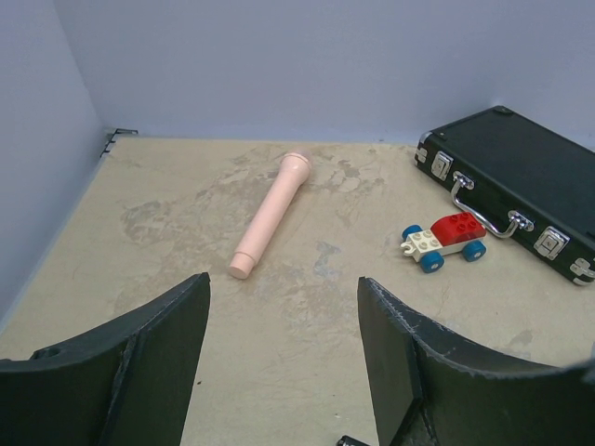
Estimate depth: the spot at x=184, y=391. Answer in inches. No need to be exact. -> 5
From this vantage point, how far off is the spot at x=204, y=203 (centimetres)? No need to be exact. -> 52
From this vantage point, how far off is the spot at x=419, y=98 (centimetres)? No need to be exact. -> 62
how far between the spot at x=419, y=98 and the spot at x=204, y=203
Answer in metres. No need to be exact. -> 0.41
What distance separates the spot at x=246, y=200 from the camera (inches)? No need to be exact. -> 21
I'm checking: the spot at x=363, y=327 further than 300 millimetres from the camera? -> no
